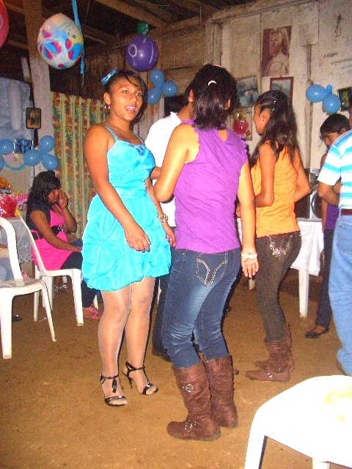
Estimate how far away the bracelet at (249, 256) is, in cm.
201.0
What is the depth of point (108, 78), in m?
2.185
